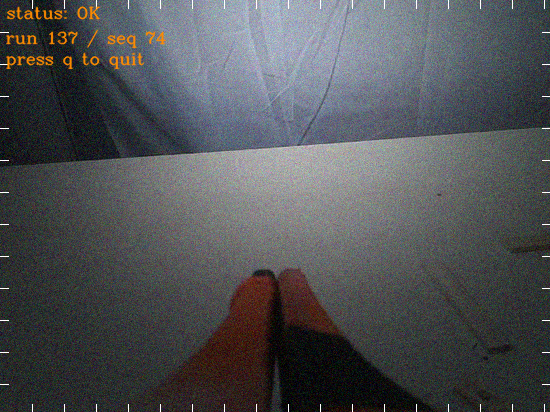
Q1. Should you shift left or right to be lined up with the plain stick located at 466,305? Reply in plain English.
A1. With respect to the fingers, the plain stick located at 466,305 is located on the right.

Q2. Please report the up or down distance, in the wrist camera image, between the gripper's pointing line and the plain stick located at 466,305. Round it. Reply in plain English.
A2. In the wrist view, the vertical jog that puts the tool tip in line with the plain stick located at 466,305 is 15 cm down.

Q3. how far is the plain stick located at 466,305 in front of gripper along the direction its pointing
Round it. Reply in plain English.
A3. Depth-wise, along the approach, the plain stick located at 466,305 lies in front of the fingers by 21 cm.

